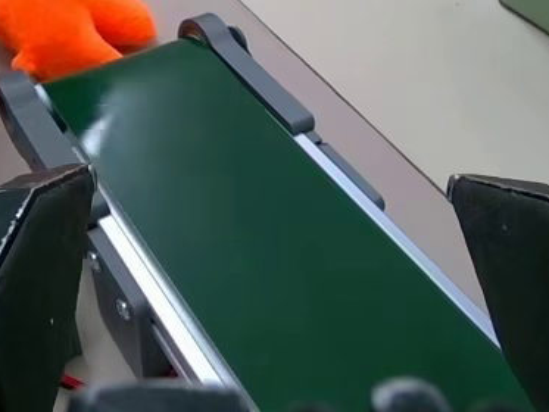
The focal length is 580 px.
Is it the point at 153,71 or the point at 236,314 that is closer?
the point at 236,314

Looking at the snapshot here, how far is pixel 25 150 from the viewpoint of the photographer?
23.0cm

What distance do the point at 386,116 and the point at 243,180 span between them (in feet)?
0.56

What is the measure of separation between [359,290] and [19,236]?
158mm

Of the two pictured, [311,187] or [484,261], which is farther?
[311,187]

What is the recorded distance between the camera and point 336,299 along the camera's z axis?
20.6 centimetres

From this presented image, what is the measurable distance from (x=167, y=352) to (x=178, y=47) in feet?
0.52

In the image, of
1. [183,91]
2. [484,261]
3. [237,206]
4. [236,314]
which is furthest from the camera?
[183,91]

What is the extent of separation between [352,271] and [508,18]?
0.35 m

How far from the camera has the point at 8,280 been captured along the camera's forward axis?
62 millimetres

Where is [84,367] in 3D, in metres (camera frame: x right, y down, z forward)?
(-0.083, 0.070, 0.255)

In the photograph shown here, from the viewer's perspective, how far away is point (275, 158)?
250 millimetres

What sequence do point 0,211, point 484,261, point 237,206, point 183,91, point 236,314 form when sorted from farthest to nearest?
point 183,91, point 237,206, point 236,314, point 484,261, point 0,211

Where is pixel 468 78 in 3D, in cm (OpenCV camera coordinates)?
(13.8, -9.1, 41.5)

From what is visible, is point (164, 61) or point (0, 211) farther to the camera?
point (164, 61)

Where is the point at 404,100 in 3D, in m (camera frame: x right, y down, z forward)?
(0.086, -0.071, 0.390)

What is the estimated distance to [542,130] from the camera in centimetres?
39.0

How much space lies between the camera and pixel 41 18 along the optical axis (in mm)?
312

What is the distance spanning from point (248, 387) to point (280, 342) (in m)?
0.02

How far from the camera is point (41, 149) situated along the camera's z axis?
21.8cm

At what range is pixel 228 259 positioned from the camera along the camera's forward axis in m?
0.21

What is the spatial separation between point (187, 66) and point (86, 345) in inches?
5.45

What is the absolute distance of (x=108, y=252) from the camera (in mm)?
203
